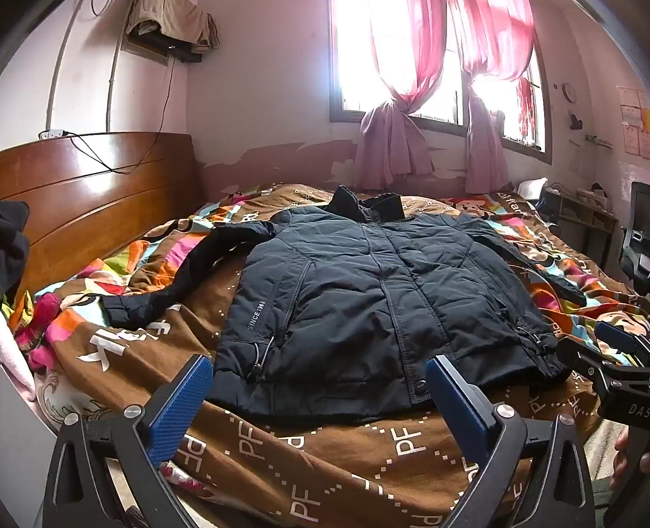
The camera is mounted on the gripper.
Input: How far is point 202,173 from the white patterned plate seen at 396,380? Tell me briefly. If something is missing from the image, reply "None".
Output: None
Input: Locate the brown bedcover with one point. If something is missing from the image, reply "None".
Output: 365,465
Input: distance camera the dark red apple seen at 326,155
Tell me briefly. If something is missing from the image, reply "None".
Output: None
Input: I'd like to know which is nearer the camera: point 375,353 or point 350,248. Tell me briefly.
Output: It looks like point 375,353 is nearer.
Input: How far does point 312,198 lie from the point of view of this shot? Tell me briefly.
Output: Approximately 113 centimetres.
